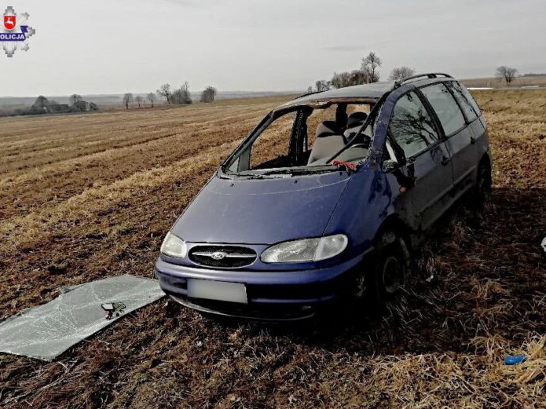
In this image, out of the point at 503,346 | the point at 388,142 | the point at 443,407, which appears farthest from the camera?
the point at 388,142

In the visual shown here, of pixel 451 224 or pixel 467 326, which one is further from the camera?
pixel 451 224

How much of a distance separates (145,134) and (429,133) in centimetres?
2438

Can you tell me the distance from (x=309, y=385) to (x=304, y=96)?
311cm

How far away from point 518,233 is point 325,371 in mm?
2842

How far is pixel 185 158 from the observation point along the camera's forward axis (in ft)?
45.9

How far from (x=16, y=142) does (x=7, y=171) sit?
15503mm

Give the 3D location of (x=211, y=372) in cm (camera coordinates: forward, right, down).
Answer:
(287, -40, 111)

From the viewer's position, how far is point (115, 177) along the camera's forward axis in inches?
467

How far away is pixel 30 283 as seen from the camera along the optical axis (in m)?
4.81

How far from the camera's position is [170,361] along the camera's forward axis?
120 inches

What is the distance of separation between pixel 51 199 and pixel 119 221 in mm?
3735

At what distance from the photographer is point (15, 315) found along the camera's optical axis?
3978mm

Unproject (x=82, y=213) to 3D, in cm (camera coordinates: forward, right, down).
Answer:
(783, -339, 15)

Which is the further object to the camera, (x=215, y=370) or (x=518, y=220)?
(x=518, y=220)

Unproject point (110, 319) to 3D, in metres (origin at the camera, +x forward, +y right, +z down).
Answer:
(3.67, -1.36, 0.97)

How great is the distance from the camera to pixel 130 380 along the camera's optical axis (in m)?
2.89

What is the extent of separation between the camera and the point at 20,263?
554 centimetres

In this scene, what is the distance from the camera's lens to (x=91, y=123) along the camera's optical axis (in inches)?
1994

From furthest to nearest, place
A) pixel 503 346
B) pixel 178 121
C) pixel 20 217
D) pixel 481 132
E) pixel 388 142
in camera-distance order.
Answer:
pixel 178 121, pixel 20 217, pixel 481 132, pixel 388 142, pixel 503 346

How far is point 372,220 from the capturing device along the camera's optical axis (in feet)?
9.57

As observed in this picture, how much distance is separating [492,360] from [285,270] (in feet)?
4.39

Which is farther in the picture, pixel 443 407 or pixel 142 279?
pixel 142 279
